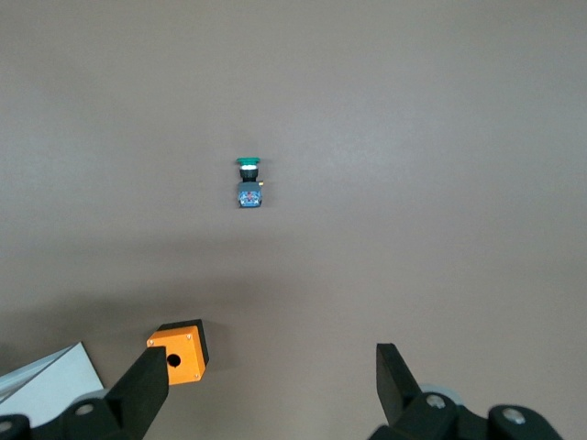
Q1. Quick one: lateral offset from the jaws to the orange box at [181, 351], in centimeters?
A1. Close to 16.3 centimeters to the left.

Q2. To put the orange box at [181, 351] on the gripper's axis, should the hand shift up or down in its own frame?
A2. The gripper should go down.

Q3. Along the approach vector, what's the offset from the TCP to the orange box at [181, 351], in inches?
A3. 14.5 inches ahead.

